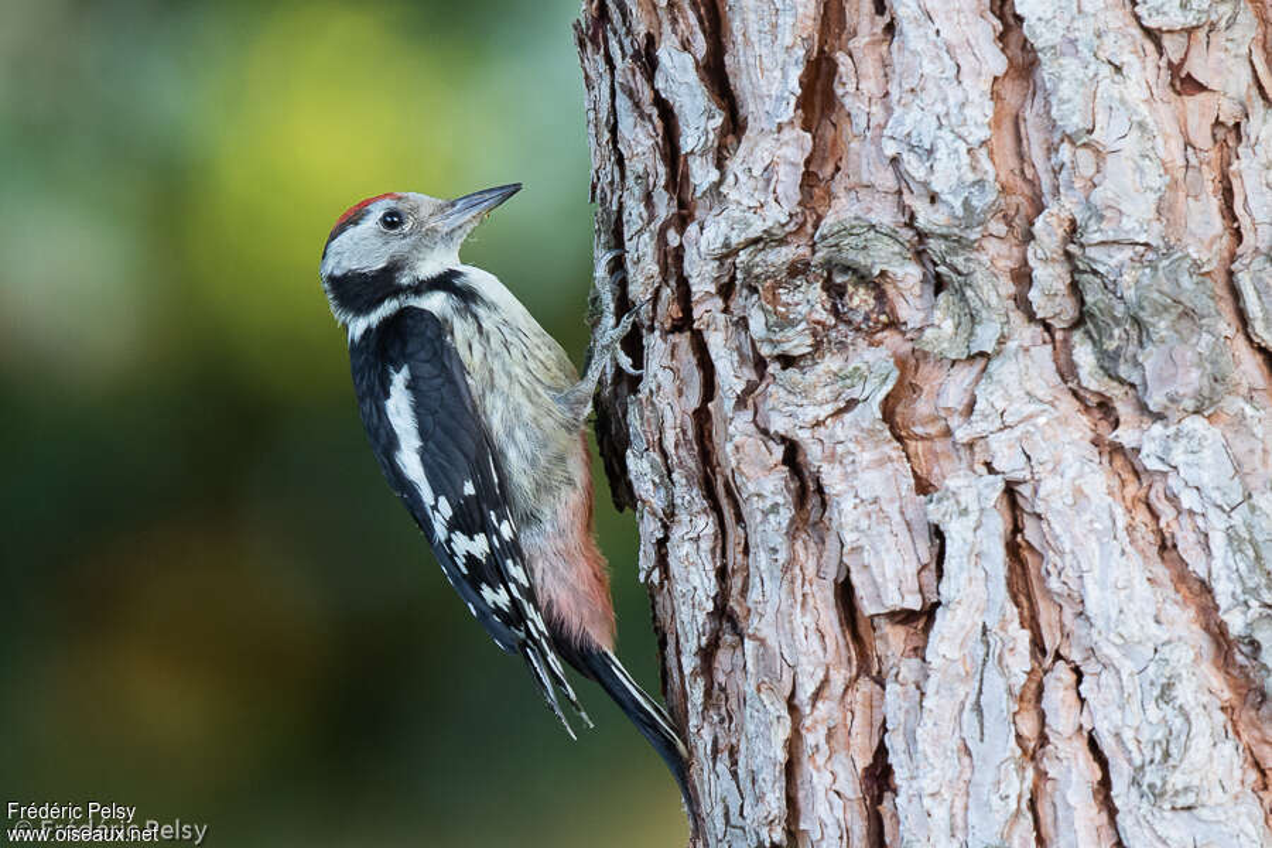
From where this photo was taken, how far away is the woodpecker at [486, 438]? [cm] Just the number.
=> 46.1
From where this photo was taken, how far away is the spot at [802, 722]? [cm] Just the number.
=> 33.0
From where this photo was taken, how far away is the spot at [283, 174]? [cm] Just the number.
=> 45.4
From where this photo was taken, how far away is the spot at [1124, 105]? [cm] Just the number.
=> 31.1
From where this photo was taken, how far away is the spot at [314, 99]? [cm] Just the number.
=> 46.0
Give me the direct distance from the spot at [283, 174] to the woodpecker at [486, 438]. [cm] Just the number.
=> 8.9
